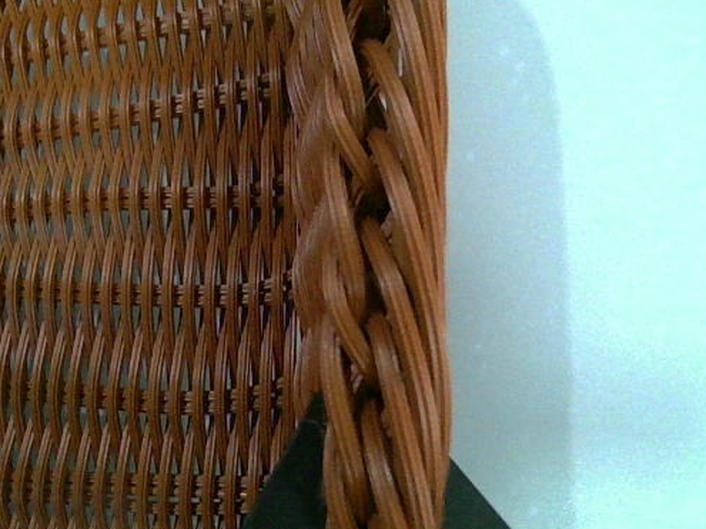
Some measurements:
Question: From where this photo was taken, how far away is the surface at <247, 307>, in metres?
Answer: ~0.133 metres

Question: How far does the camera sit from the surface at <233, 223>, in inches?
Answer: ~5.4 inches

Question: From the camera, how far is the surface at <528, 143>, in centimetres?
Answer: ~14.0 centimetres

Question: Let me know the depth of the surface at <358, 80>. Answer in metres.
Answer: ~0.078 metres

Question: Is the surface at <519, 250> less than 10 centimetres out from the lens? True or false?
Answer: False

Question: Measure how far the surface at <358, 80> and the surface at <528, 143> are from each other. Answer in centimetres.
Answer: ~7.5 centimetres

